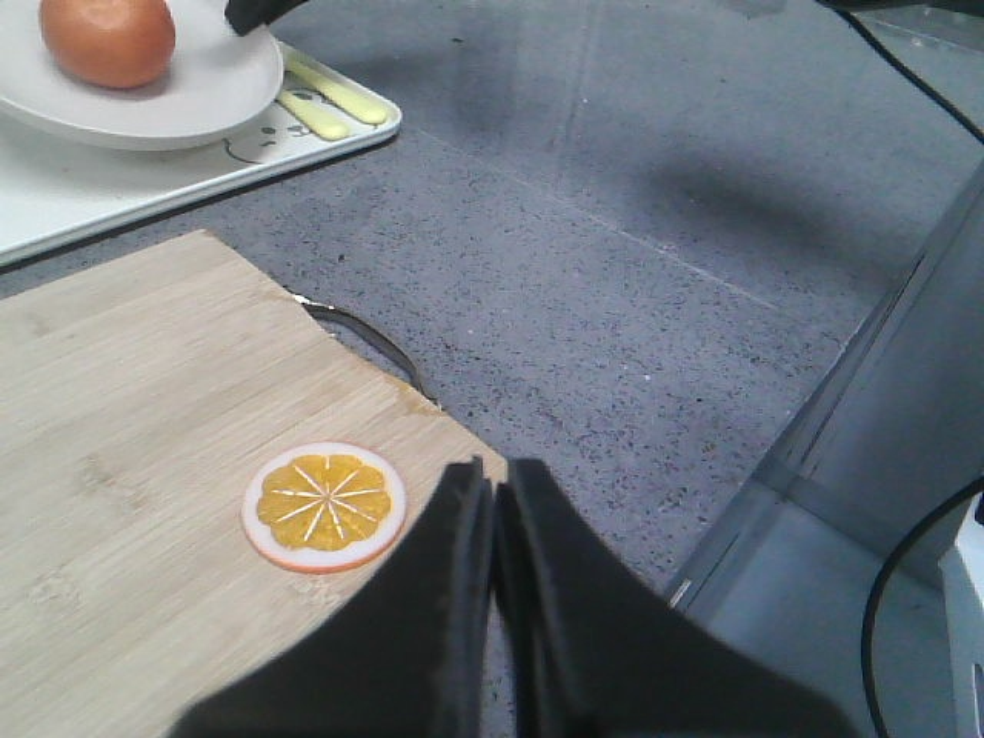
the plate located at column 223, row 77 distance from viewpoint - 50.4 cm
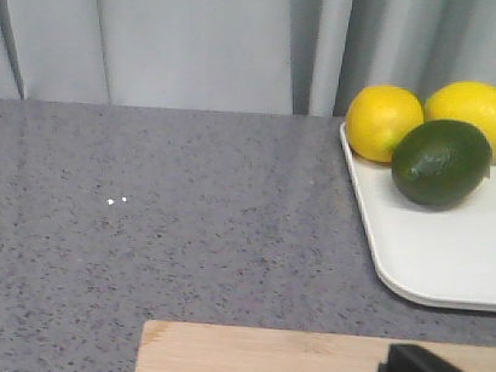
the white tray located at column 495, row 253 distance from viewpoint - 43.5 cm
